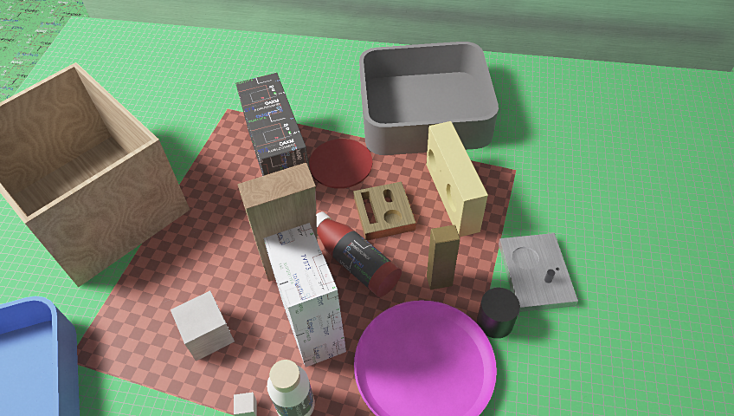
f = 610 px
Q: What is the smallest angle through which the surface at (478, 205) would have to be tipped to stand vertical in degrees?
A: 0
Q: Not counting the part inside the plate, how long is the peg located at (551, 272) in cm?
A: 1.8
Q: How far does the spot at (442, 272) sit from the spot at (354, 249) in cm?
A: 11.3
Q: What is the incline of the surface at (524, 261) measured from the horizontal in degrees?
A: 0
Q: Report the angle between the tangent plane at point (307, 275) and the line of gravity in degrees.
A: 90
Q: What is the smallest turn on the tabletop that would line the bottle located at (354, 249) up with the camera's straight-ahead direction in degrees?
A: 42
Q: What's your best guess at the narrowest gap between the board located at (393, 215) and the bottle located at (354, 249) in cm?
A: 1.1
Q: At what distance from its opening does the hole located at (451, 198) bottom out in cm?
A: 0.6
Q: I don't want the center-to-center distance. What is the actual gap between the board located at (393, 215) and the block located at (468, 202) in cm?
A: 4.9
